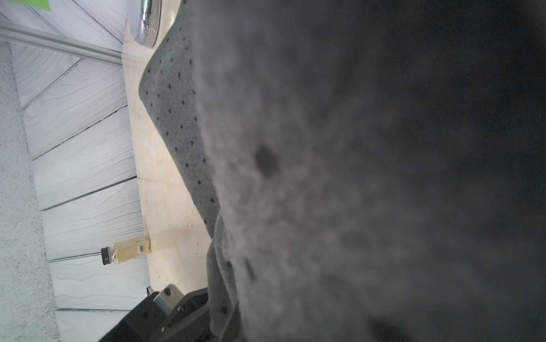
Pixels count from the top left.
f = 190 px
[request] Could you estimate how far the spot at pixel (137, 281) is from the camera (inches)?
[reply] 24.5 in
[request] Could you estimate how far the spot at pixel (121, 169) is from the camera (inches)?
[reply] 23.7 in
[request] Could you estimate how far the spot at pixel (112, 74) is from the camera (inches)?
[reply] 23.4 in
